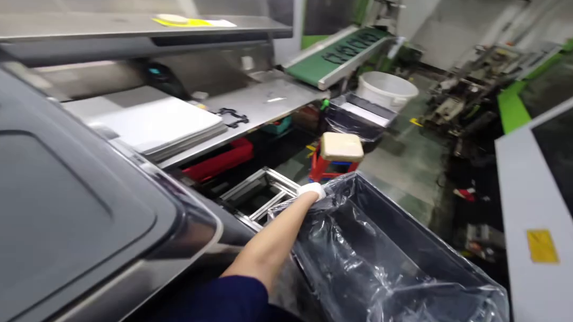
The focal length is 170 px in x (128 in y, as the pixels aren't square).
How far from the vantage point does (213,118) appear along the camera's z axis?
0.904 meters

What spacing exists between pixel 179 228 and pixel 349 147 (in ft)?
3.729

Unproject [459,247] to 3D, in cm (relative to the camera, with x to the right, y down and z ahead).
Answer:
(111.7, 77.0, 91.4)

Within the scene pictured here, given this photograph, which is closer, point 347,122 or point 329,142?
point 329,142

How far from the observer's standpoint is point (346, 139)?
1.232 meters

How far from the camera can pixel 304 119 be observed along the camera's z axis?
5.719ft

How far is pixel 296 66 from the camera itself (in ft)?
4.185

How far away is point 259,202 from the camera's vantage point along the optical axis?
1.507 m

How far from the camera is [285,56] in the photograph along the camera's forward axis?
1385 millimetres

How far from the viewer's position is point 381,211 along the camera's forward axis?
59.4 cm

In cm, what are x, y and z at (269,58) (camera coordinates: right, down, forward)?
(-12.5, -105.8, 138.0)

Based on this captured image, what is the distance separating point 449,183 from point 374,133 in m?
1.333

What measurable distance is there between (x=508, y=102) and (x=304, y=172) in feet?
7.098

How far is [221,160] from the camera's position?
4.460ft

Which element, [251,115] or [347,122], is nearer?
[251,115]

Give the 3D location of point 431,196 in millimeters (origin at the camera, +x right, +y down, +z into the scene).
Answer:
(1596, 554, 1600)

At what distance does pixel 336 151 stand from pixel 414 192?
113.4cm

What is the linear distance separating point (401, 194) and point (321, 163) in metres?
0.861

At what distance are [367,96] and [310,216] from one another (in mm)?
1463

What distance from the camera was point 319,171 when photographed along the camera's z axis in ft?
4.553
